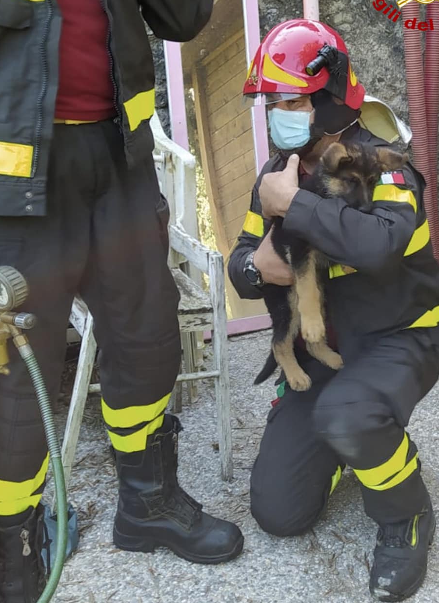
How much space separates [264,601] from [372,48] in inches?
132

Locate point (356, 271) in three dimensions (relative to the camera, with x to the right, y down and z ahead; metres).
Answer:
(0.45, -0.10, 2.18)

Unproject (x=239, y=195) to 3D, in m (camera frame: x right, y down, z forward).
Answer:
(0.12, -0.64, 4.04)

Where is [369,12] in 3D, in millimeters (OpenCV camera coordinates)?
(937, -1806, 4112)

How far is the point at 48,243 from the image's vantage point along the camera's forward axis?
1680 mm

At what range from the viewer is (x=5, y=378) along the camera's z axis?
1673 mm

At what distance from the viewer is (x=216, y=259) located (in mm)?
2601

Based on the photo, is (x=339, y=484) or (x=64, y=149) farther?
(x=339, y=484)

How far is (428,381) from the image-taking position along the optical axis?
2243 mm

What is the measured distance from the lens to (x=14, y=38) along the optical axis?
152 cm

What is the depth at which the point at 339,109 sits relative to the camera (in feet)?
6.89

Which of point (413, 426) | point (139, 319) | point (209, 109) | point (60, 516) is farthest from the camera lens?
point (209, 109)

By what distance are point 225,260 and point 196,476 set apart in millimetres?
1640

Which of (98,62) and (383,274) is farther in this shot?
(383,274)

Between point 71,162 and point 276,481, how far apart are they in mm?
1340

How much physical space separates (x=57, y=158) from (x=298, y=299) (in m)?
0.98

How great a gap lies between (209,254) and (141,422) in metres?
0.78

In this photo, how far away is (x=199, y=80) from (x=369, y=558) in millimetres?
2733

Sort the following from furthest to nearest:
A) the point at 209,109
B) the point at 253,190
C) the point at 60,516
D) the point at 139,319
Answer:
the point at 209,109
the point at 253,190
the point at 139,319
the point at 60,516

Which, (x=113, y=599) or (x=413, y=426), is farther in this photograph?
(x=413, y=426)

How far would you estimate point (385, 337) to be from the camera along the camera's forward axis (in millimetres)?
2221

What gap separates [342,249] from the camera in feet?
6.38

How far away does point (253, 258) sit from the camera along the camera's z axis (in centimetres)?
236
